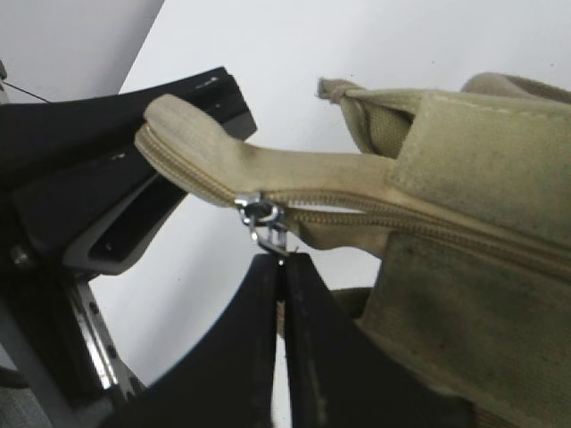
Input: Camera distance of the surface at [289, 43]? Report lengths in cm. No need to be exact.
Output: 41cm
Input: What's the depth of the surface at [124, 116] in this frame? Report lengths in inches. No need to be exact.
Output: 5in
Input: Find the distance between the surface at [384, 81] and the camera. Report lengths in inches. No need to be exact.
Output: 14in
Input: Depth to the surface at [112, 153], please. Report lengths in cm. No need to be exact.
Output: 13cm
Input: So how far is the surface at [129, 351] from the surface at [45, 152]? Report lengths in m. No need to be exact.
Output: 0.37m
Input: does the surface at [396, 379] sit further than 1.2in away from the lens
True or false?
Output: True
